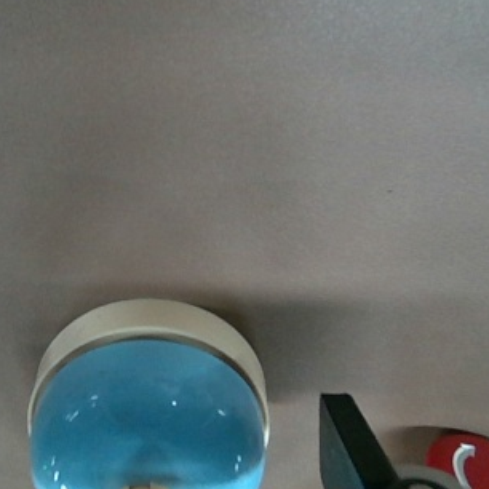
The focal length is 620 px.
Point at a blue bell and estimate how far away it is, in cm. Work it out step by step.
Pixel: (152, 433)
Edge pixels: (27, 430), (269, 430)
Apparent span = 269 - 27 = 242 px
Physical span: about 5.7 cm
Distance from the camera = focal length * physical span / apparent span = 620 * 5.7 / 242 = 14.6 cm
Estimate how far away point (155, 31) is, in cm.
13.8
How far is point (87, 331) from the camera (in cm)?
15.8
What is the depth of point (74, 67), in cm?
14.1
